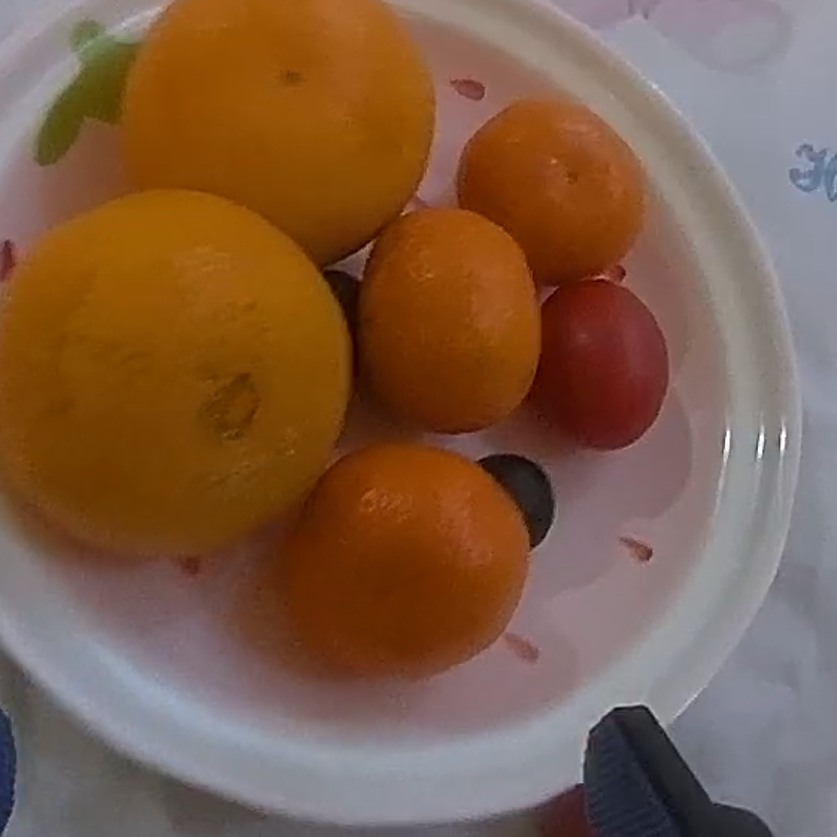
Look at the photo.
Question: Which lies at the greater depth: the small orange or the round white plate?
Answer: round white plate

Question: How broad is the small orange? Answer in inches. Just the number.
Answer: 2

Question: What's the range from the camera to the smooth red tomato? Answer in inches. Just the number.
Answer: 7

